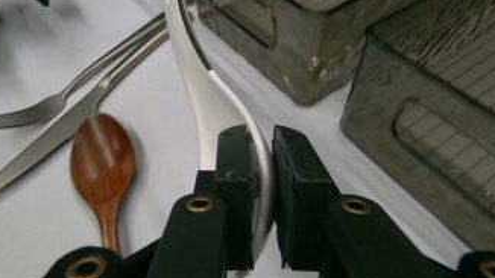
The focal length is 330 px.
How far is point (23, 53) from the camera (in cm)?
31.1
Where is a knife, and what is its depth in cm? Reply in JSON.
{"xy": [59, 132], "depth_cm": 23.5}
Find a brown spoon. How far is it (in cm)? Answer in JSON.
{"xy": [102, 155], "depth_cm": 20.4}
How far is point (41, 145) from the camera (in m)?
0.23
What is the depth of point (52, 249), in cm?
18.7
